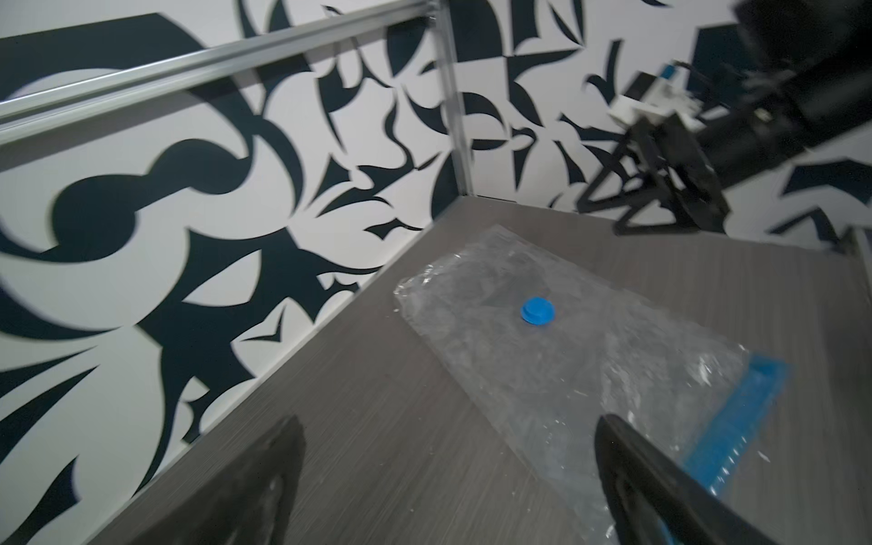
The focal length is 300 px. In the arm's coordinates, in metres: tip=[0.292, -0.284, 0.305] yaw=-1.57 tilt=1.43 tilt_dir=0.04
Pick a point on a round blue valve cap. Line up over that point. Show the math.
Round blue valve cap: at (537, 311)
Spot straight below the gripper: below the image
Offset right in the image ≈ 0.090 m
Offset up in the image ≈ 0.310 m
Image right, in the arm's axes = (cos(yaw), sin(yaw)) = (cos(-1.57), sin(-1.57)) = (0.001, -1.000)
Image up, in the arm's axes = (-sin(yaw), cos(yaw)) = (1.000, 0.001)
Move = offset right × image right + offset up × image up = 0.090 × (0.001, -1.000) + 0.310 × (1.000, 0.001) = (0.310, -0.090) m
New position = tip + move = (0.292, -0.284) + (0.310, -0.090) = (0.602, -0.374) m
Length of the move = √(0.310² + (-0.090)²) = 0.323 m
Lined up before the move (within 0.02 m)? 0.323 ≥ 0.02, so no
